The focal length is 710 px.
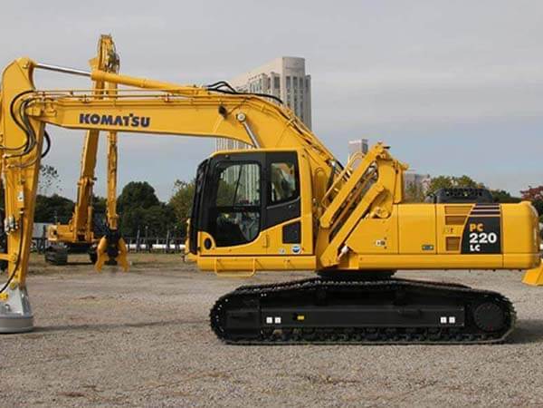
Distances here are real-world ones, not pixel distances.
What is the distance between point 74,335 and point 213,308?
2.92m

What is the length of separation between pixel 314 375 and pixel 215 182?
4195 mm

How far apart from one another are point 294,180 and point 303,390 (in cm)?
461

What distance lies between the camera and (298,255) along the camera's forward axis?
1180 cm

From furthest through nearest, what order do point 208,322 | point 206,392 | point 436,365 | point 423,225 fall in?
point 208,322, point 423,225, point 436,365, point 206,392

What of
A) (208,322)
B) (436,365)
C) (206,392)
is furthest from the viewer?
(208,322)

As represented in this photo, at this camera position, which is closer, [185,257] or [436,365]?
[436,365]

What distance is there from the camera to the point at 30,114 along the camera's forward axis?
13528 millimetres

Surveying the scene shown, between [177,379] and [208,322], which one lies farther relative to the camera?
[208,322]

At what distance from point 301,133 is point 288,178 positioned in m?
1.21

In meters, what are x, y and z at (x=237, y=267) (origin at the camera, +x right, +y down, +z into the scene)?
(-0.57, 1.06, 11.77)

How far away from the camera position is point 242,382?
28.2 ft

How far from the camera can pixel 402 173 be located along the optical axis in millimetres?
12324

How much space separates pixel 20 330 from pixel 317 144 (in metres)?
6.50

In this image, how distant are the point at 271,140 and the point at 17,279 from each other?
5.50m

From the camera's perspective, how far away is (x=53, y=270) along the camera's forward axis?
3228 cm

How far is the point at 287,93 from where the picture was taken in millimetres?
19919

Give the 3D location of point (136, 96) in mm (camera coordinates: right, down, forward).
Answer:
(-2532, -2008, 13136)

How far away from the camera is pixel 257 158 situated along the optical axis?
12.1 meters

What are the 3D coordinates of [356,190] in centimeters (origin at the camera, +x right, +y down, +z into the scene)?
(145, -22, 1215)

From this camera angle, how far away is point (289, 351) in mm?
10907

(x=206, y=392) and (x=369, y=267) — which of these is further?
(x=369, y=267)

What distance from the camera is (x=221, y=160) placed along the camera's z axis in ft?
39.7
